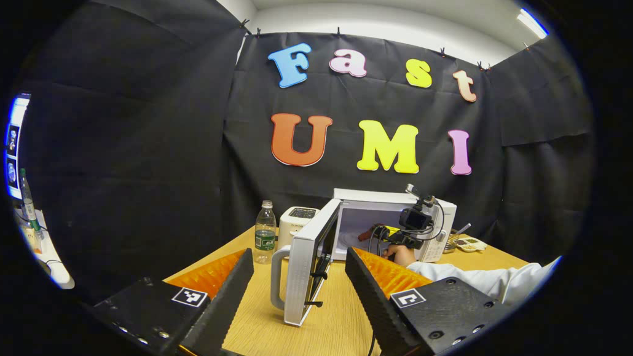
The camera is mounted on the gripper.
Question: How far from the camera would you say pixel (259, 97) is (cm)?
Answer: 92 cm

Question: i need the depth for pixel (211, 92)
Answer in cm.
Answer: 75 cm

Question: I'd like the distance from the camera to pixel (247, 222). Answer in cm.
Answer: 94 cm

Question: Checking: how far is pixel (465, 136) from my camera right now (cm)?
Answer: 90 cm

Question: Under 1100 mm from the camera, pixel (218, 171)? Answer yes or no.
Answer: Yes

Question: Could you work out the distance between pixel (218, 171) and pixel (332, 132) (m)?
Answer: 0.60 m

